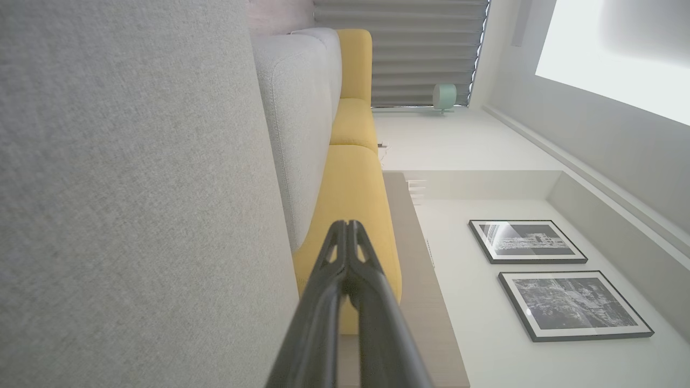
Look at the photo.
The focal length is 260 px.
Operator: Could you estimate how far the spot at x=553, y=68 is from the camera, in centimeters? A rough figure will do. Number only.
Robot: 250
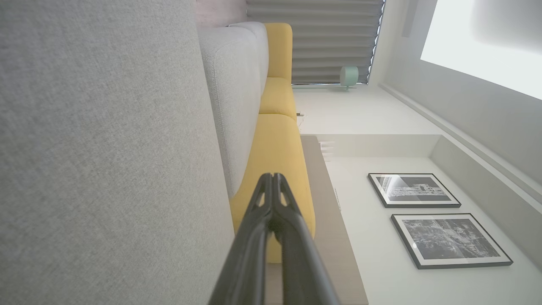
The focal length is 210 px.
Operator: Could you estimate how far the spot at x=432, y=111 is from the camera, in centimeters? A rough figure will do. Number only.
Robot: 248
